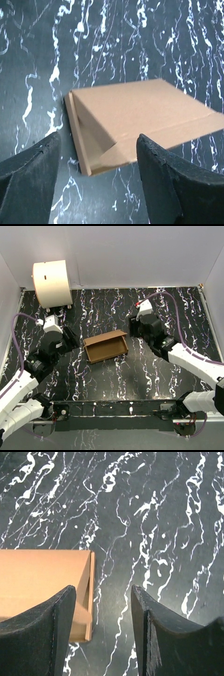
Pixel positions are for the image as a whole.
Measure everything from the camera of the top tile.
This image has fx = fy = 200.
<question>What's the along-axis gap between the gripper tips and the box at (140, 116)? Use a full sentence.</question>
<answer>The fingertips would draw even with the box at (140, 116) after a forward move of 8.7 centimetres.</answer>
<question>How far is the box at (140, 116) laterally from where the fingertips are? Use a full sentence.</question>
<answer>Measured left/right from the fingertips, the box at (140, 116) sits 5.5 centimetres to the right.</answer>
